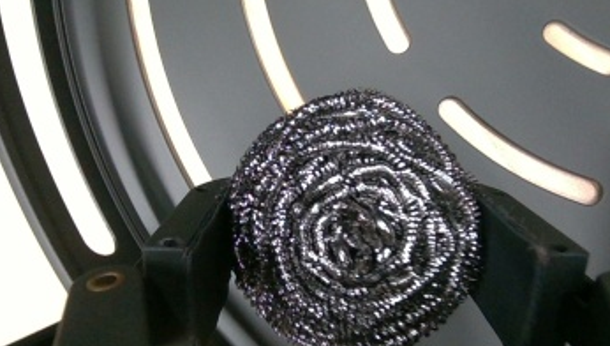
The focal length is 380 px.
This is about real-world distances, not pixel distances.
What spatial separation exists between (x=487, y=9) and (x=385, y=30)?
0.111ft

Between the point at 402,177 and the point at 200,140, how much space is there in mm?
85

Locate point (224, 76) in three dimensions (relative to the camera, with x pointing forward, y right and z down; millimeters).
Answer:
(134, -28, -33)

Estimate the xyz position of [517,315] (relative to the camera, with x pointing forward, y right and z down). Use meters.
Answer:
(0.067, 0.038, 0.025)

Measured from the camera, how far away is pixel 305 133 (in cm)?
7.7

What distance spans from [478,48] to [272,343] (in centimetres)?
11.8

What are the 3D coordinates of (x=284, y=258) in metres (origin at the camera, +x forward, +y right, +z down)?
(0.071, -0.004, 0.016)

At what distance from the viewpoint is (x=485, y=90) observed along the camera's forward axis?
12.5 cm

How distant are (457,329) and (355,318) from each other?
71mm

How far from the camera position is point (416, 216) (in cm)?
6.9

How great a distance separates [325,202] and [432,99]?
75 millimetres

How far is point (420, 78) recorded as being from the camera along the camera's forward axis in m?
0.128

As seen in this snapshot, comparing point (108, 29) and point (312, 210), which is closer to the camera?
point (312, 210)

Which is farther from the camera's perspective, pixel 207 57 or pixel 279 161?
pixel 207 57

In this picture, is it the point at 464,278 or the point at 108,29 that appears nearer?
the point at 464,278

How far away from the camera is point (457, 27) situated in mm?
127

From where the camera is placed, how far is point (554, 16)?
0.406ft

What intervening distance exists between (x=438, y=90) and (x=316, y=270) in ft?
0.275

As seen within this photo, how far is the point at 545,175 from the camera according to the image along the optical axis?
123 mm

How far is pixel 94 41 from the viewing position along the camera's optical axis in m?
0.137

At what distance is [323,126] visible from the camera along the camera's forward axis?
2.98 inches
